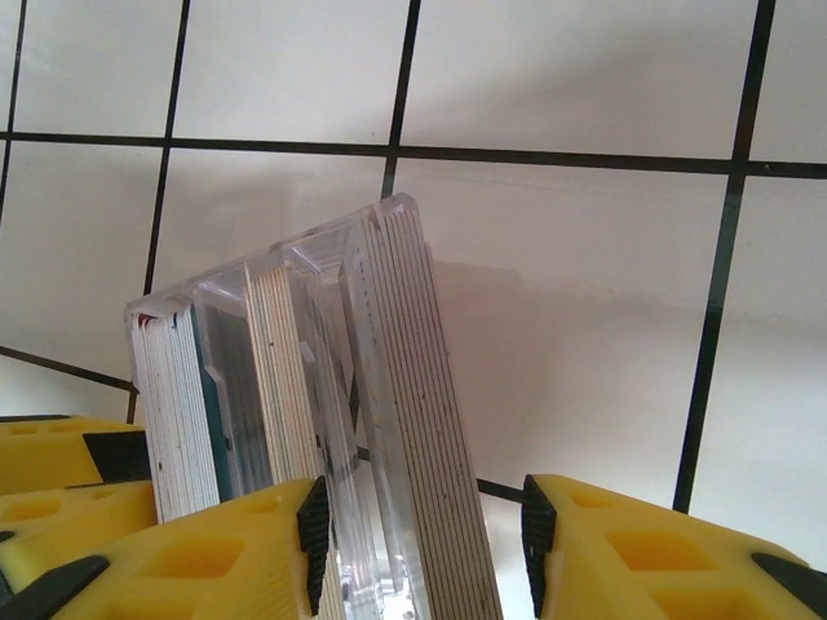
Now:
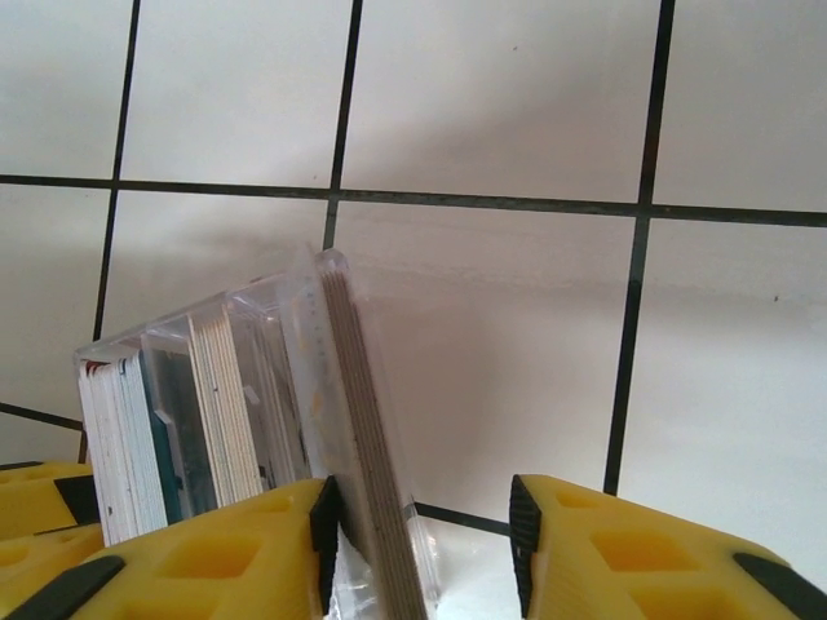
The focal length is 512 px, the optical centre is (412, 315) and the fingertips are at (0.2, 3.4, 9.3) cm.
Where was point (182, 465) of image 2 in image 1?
[231, 426]
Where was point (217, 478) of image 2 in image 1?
[271, 438]
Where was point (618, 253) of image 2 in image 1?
[705, 216]
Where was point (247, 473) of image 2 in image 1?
[302, 434]
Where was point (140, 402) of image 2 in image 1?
[191, 357]
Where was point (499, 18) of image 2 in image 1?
out of view
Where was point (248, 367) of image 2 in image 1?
[303, 326]
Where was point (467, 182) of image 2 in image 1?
[537, 138]
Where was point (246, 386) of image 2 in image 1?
[302, 342]
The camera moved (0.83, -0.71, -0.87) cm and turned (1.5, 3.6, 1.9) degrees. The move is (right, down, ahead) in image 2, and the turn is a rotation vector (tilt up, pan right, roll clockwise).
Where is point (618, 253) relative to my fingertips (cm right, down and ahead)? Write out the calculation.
Match in image 1: (705, 216)
Lens distortion: small
With the camera's turn undone = (705, 216) rotated by (-1.5, -3.6, -1.9) degrees = (659, 224)
Disparity in x = 659 - 618 = 41 px
Pixels from centre = 659 - 412 = 247 px
Depth = (focal length × move right - pixels from centre × move ahead) / disparity = (512 × 0.83 - 247 × (-0.87)) / 41 = (424.96 - (-214.89)) / 41 = 639.85 / 41 = 15.6 cm
Right of the camera = (x - centre x) × depth / focal length = (618 - 412) × 15.6 / 512 = 6.3 cm
Down from the camera = (y - centre y) × depth / focal length = (253 - 315) × 15.6 / 512 = -1.9 cm
Offset = (right, down, depth) - fingertips = (6.3, -1.9, 15.6) - (0.2, 3.4, 9.3) = (6.1, -5.3, 6.3) cm
Between the fingers? no
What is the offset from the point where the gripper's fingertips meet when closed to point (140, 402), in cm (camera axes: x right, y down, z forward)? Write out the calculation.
Match in image 1: (191, 357)
Lens distortion: small
With the camera's turn undone = (191, 357) rotated by (-1.5, -3.6, -1.9) degrees = (153, 380)
Disparity in y = 380 - 402 = -22 px
Pixels from centre = 380 - 315 = 65 px
Depth = (focal length × move down - pixels from centre × move ahead) / disparity = (512 × (-0.71) - 65 × (-0.87)) / (-22) = (-363.52 - (-56.55)) / (-22) = -306.97 / (-22) = 14.0 cm
Right of the camera = (x - centre x) × depth / focal length = (140 - 412) × 14.0 / 512 = -7.4 cm
Down from the camera = (y - centre y) × depth / focal length = (402 - 315) × 14.0 / 512 = 2.4 cm
Offset = (right, down, depth) - fingertips = (-7.4, 2.4, 14.0) - (0.2, 3.4, 9.3) = (-7.6, -1.0, 4.7) cm
Between the fingers? no
